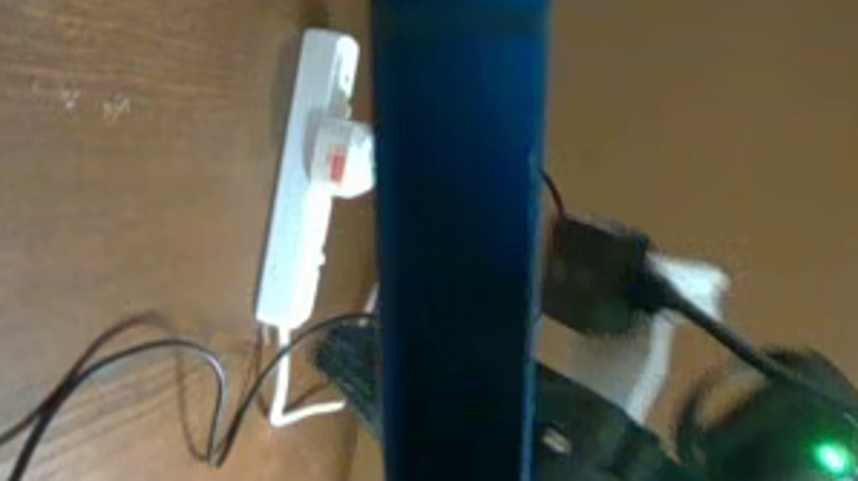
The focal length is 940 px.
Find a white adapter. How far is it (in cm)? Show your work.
Pixel: (323, 168)
Opposite edges: (299, 326), (350, 36)
Size in pixels = √((350 - 299)² + (326 - 36)²) = 294 px
True size ≈ 20.9 cm
Distance = focal length × true size / size in pixels = 940 × 20.9 / 294 = 66.8 cm
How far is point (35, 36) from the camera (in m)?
0.351
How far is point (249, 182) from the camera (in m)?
0.590
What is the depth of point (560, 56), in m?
1.005
